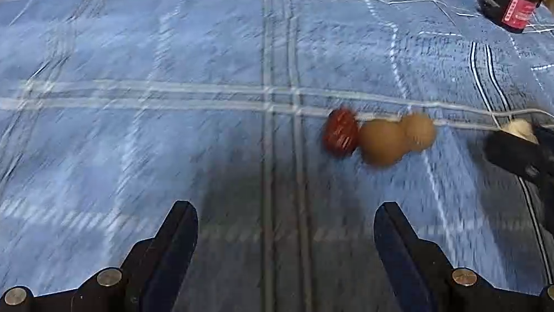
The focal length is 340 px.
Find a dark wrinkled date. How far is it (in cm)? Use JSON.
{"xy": [340, 129], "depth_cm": 16.8}
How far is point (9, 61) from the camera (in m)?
0.190
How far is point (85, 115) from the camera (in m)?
0.170
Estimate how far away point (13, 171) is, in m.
0.141
